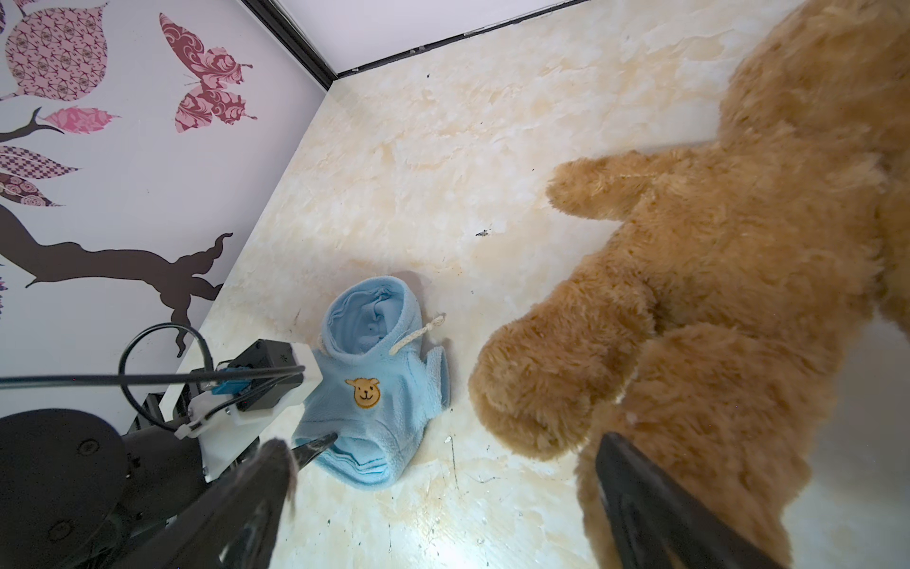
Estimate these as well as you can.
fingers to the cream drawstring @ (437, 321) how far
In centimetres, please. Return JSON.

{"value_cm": 21.8}

